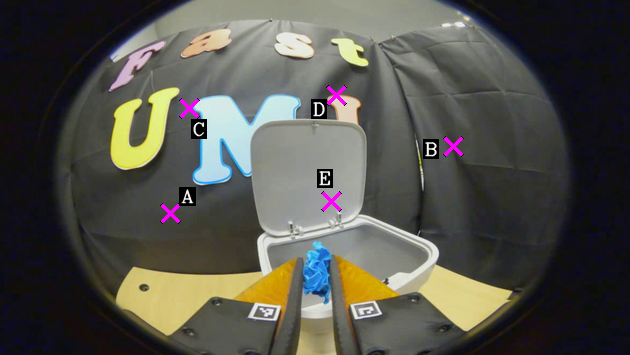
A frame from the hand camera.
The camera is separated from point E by 12.8 inches.
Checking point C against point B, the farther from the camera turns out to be point B.
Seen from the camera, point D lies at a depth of 29.7 inches.
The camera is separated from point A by 16.1 inches.
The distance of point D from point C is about 25.7 inches.
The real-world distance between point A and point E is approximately 20.6 inches.
